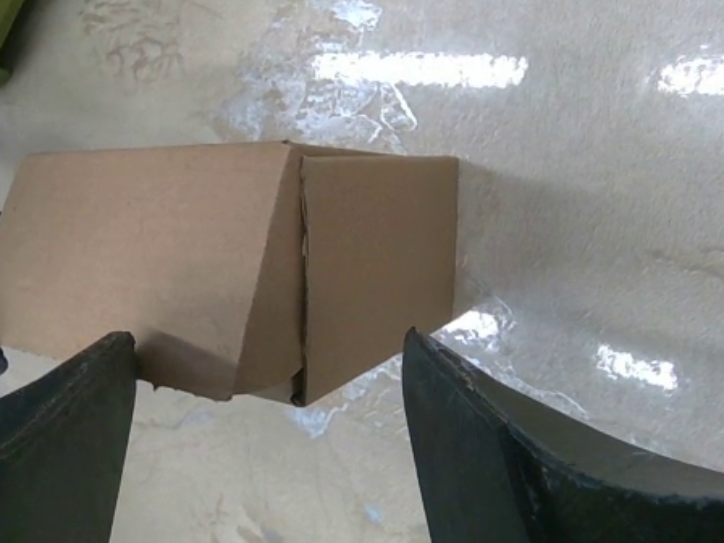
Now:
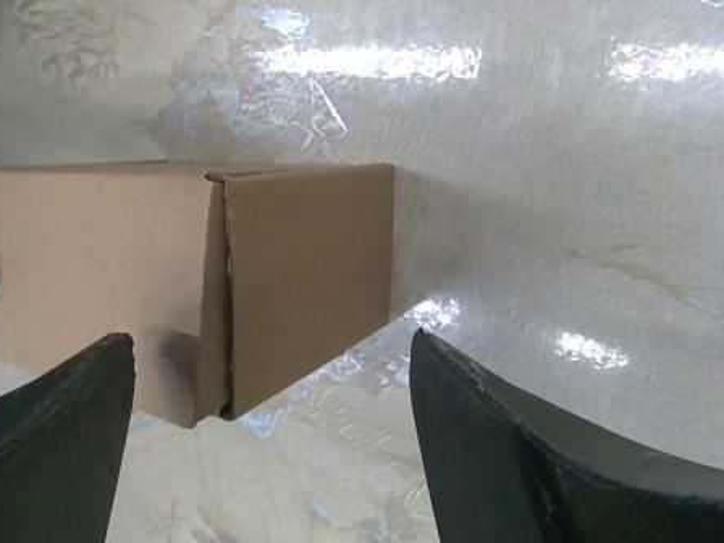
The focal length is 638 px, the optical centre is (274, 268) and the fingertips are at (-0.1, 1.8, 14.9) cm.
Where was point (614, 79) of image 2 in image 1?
[710, 72]
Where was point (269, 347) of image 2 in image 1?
[340, 335]
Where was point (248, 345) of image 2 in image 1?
[321, 332]
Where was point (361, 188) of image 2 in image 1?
[430, 178]
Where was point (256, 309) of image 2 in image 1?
[331, 296]
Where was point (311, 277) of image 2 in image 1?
[383, 267]
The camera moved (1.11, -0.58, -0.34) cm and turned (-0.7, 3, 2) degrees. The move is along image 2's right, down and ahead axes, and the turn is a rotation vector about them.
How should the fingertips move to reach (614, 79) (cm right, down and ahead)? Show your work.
In image 1: (710, 72)
Lens distortion: small
With the camera's turn undone = (710, 72) rotated by (0.7, -3, -2) degrees = (657, 56)
Disparity in x = 657 - 614 = 43 px
Pixels from centre = 657 - 274 = 383 px
Depth = (focal length * move right - pixels from centre * move ahead) / disparity = (638 * 1.11 - 383 * (-0.34)) / 43 = (708.18 - (-130.22)) / 43 = 838.4 / 43 = 19.5 cm
Right of the camera = (x - centre x) * depth / focal length = (614 - 274) * 19.5 / 638 = 10.4 cm
Down from the camera = (y - centre y) * depth / focal length = (79 - 268) * 19.5 / 638 = -5.8 cm
From the fingertips = (right, down, depth) - fingertips = (10.4, -5.8, 19.5) - (-0.1, 1.8, 14.9) = (10.5, -7.6, 4.6) cm
Between the fingers? no
